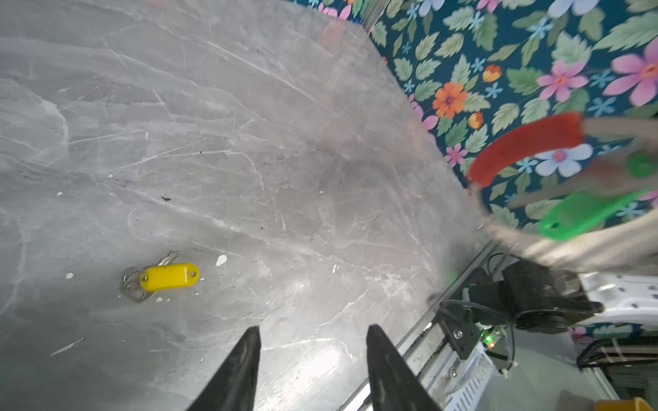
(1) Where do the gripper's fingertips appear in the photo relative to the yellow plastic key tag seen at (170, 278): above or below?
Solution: In the photo, the gripper's fingertips are below the yellow plastic key tag seen at (170, 278).
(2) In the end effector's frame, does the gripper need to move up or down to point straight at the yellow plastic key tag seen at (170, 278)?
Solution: For pointing at the yellow plastic key tag seen at (170, 278), the required vertical shift in the tool frame is down.
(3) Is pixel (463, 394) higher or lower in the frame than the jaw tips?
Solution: In the frame, pixel (463, 394) appears lower than the jaw tips.
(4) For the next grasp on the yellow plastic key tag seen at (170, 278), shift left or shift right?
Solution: Aligning the TCP with the yellow plastic key tag seen at (170, 278) requires a shift to the left.
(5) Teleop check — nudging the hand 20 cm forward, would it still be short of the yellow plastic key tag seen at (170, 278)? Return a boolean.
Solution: False
